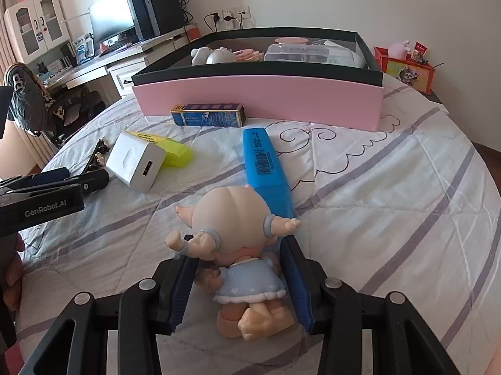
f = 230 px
Find the true width of the small blue box located at column 186, row 114. Around 24 mm.
Which has the larger distance to the camera, the baby doll located at column 233, row 224 or the white block located at column 134, row 159? The white block.
Give the depth of the yellow highlighter located at column 179, row 154 relative to the camera. Around 184 mm.
Report the point-to-point distance between the white block located at column 134, row 159 and the yellow highlighter located at column 179, row 154. Around 38 mm.
How far back from the lens is the small blue box located at column 186, row 114? Around 229 mm.
